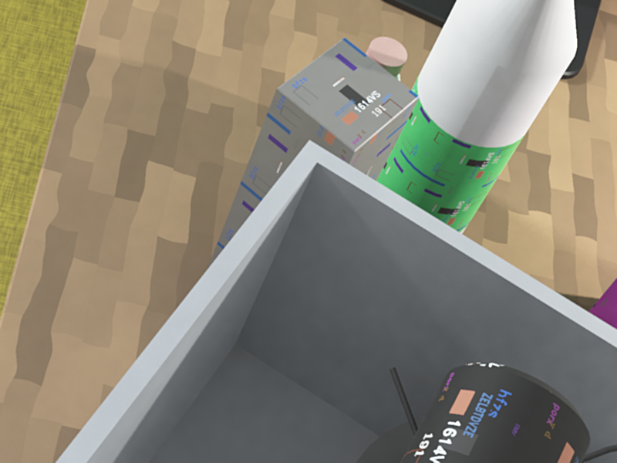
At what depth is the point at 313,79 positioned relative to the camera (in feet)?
2.81

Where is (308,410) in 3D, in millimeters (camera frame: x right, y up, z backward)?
(0, -128, -955)

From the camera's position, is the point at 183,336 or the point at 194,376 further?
the point at 194,376

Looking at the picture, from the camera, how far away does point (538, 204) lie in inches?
44.79

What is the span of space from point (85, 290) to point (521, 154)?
1.371ft

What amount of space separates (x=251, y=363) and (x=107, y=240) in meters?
0.14

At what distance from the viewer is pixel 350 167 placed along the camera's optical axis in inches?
31.76

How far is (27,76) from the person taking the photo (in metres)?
1.91

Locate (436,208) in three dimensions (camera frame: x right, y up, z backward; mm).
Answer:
(96, 17, -998)

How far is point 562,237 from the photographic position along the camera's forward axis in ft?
3.69

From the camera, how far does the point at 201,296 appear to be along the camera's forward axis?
2.372 ft

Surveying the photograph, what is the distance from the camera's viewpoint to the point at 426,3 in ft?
4.04

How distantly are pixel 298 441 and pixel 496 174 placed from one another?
0.798 ft

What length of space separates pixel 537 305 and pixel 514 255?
309 millimetres

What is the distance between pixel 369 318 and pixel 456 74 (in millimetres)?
177

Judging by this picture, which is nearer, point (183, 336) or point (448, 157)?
point (183, 336)

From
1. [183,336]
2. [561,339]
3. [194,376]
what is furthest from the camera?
[194,376]

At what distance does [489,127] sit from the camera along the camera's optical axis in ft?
3.03

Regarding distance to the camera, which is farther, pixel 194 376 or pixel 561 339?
pixel 194 376

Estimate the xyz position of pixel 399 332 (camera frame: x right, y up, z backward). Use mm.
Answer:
(59, -66, -870)

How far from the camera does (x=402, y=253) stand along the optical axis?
2.684 feet

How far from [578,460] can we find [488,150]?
0.29 metres

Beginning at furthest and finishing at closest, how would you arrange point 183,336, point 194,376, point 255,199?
point 255,199 > point 194,376 > point 183,336
